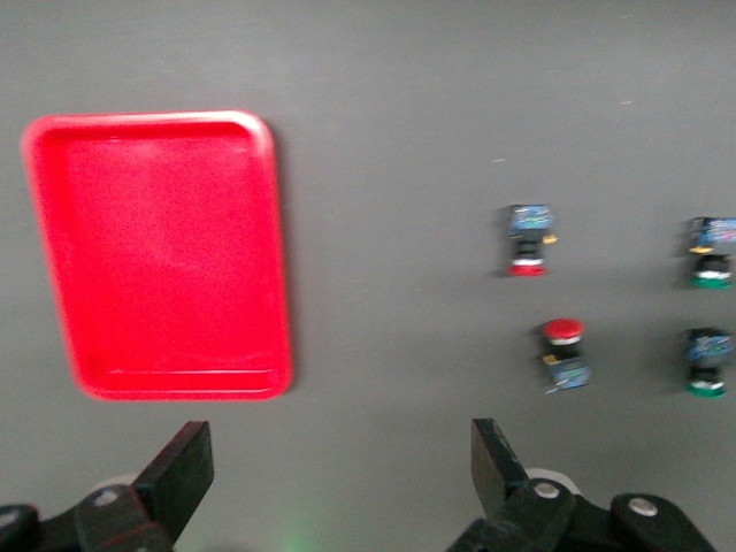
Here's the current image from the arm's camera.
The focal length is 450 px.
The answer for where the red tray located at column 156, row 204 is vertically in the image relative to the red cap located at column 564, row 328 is up.
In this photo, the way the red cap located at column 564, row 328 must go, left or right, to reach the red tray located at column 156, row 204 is left.
